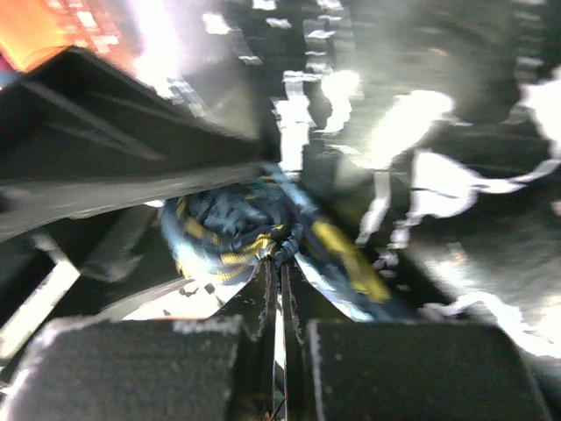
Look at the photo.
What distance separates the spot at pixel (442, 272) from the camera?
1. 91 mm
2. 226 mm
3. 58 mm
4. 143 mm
1.
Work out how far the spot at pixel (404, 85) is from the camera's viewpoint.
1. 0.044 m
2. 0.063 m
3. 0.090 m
2.
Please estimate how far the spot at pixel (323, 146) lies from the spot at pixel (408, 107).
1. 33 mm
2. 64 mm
1.
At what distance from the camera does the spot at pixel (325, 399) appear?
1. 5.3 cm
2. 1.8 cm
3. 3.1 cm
3.
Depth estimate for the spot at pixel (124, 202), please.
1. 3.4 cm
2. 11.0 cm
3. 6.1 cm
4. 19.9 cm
2.
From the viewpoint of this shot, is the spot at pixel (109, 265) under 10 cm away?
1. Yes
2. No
2.
